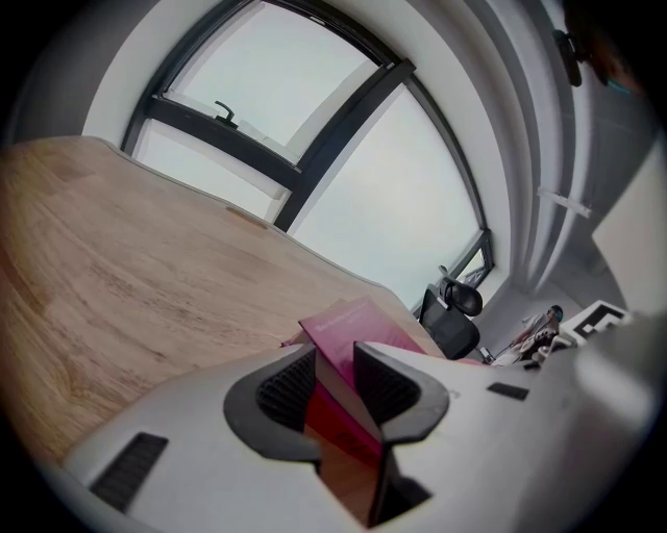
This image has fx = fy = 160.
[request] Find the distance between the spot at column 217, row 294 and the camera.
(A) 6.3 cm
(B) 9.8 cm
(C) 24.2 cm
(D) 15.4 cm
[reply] (D)
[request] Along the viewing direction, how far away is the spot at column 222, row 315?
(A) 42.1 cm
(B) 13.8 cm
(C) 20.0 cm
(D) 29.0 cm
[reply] (B)
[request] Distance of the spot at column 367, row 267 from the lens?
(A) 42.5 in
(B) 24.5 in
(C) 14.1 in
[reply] (A)
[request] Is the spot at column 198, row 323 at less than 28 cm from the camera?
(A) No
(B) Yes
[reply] (B)
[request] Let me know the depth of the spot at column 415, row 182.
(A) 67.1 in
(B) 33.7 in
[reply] (B)
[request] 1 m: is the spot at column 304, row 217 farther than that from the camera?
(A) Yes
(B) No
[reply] (B)
